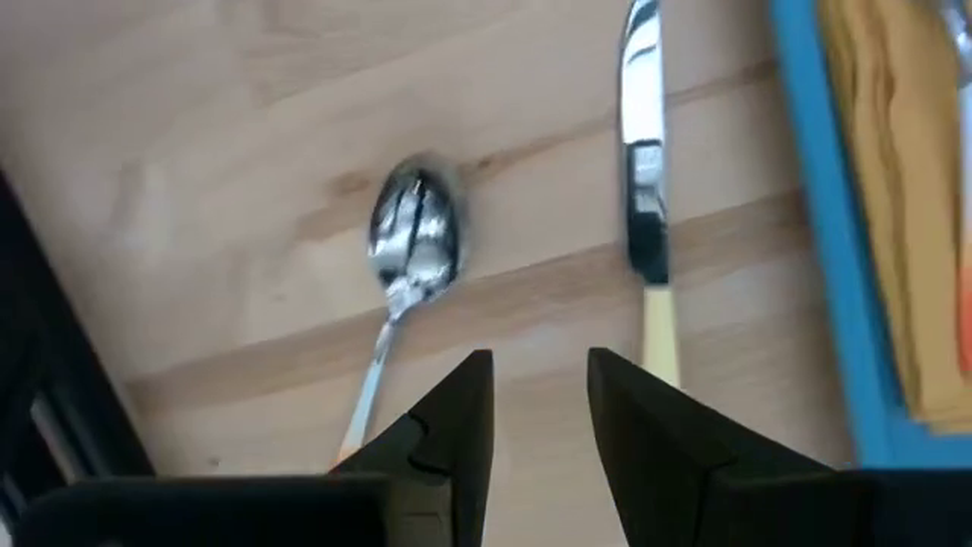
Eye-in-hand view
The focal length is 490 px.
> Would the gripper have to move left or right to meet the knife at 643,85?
right
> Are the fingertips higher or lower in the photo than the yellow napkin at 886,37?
lower
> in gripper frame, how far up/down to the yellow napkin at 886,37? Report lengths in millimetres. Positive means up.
75
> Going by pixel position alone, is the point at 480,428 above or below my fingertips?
below
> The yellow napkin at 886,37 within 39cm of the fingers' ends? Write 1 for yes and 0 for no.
1
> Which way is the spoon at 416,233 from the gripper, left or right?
left
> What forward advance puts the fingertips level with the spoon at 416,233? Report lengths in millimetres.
96
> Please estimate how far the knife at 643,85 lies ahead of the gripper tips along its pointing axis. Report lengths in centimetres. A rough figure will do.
10
